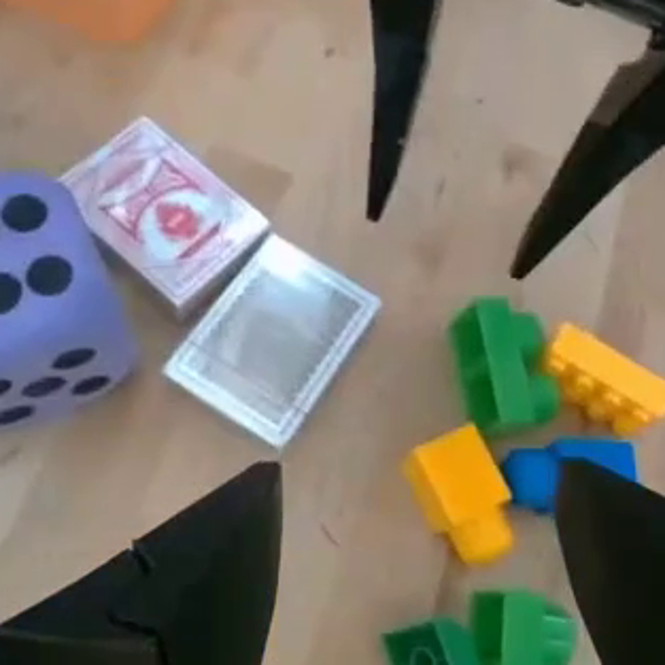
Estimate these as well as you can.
Q: Ignore everything else; how wide is one of the blocks? A rough figure will do. Don't use digits.
A: forty-three millimetres
Q: real length of one of the blocks? A rough figure will do. Don't use digits.
A: sixty-seven millimetres
